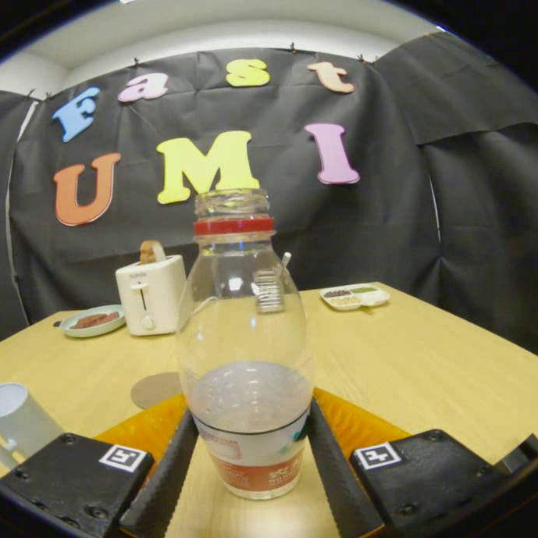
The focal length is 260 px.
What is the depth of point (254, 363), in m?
0.096
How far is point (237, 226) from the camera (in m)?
0.094
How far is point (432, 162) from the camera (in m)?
0.700
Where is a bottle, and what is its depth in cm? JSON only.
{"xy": [244, 360], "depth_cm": 9.6}
